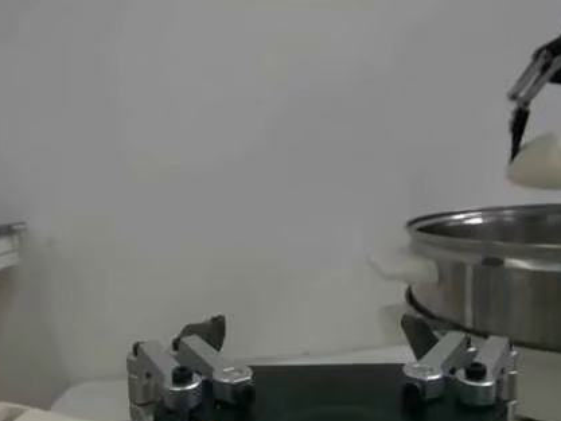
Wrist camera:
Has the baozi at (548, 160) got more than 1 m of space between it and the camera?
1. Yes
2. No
2
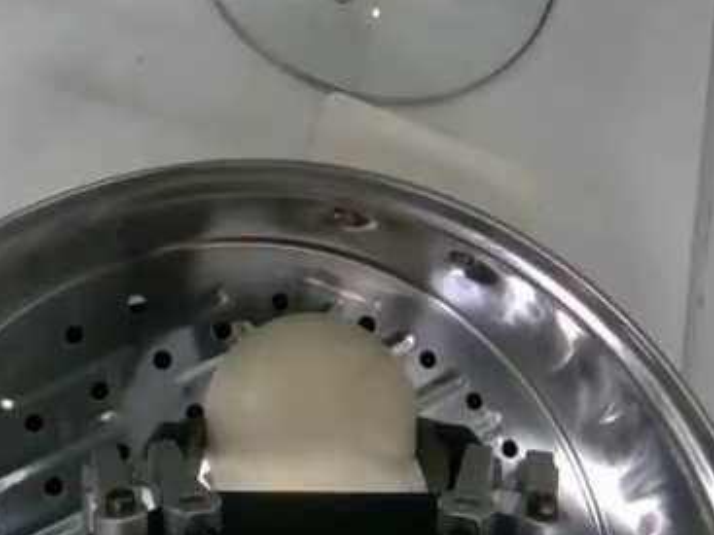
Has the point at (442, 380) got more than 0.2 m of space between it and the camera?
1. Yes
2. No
1
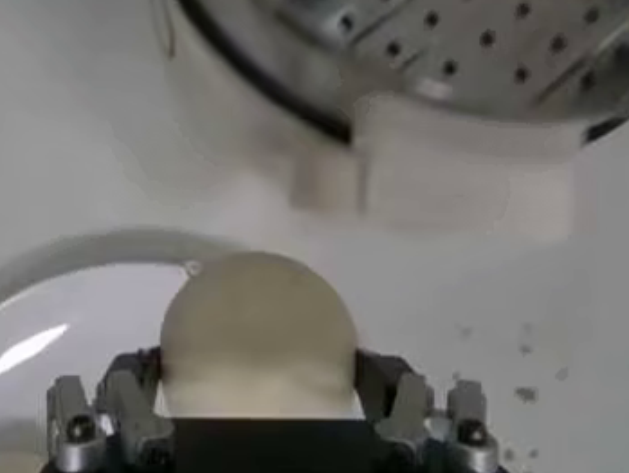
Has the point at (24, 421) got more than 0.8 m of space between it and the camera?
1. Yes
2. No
2
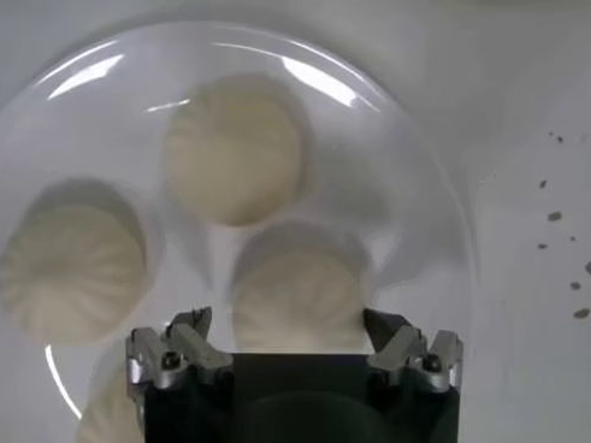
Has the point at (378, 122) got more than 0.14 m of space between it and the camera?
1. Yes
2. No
1
